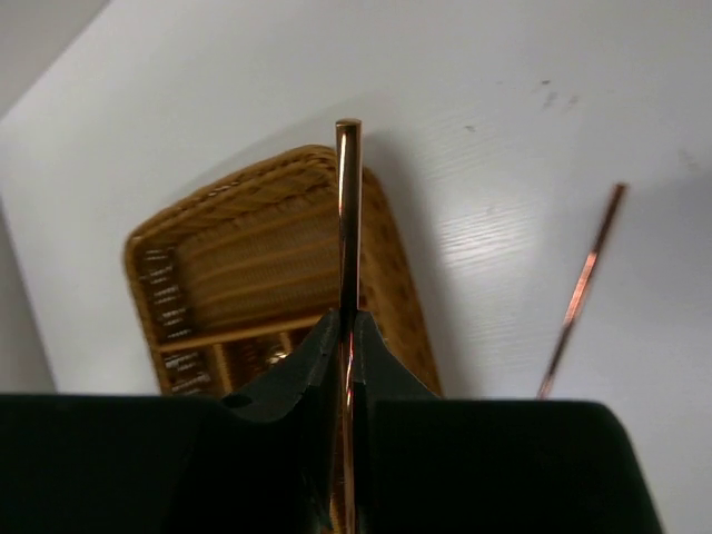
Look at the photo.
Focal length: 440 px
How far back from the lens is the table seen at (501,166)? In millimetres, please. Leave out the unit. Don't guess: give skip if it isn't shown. 308
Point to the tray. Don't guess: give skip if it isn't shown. (256,249)
